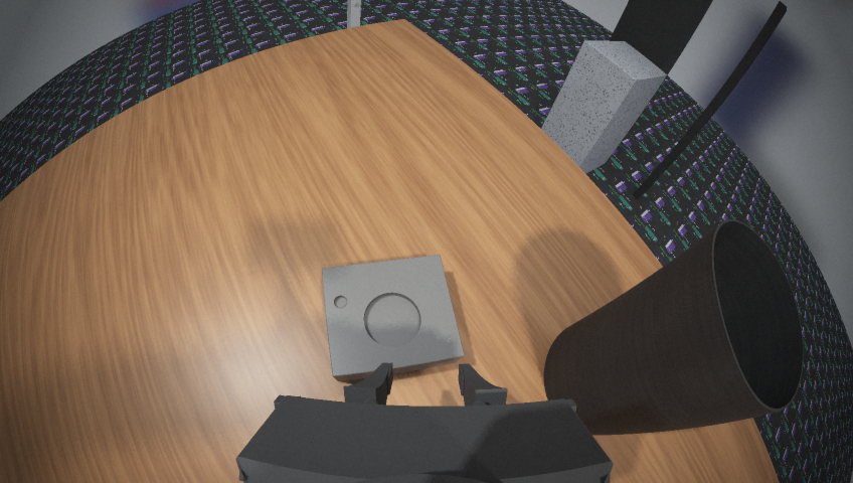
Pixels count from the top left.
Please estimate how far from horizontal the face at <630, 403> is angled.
90 degrees
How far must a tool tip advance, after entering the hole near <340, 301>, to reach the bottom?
0.3 centimetres
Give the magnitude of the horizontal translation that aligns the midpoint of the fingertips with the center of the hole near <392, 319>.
4.3 centimetres
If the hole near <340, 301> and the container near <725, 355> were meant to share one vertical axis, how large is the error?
21.0 centimetres
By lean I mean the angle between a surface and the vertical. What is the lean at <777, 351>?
0 degrees
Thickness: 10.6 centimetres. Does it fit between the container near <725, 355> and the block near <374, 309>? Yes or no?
no
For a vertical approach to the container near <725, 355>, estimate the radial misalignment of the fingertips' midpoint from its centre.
15.4 centimetres
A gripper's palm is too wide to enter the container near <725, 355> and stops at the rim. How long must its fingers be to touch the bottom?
16.0 centimetres
